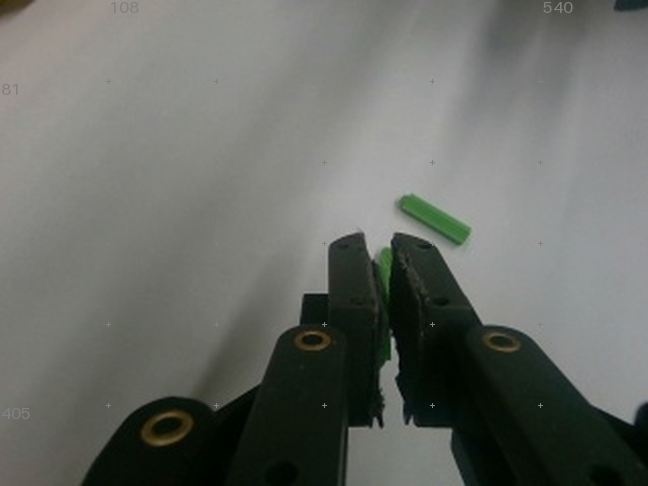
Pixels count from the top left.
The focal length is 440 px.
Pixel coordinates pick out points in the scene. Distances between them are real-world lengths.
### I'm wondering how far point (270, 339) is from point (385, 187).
They're about 67 mm apart.

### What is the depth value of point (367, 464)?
Roughly 118 mm from the viewpoint.

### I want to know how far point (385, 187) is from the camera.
Depth: 157 mm.

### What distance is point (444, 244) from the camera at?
Maybe 150 mm.

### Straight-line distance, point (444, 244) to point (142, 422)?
Roughly 115 mm.

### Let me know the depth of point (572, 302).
It's 147 mm away.

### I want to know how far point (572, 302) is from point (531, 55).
~119 mm

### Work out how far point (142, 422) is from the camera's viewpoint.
58 mm or so.

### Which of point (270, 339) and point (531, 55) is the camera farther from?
Point (531, 55) is deeper.

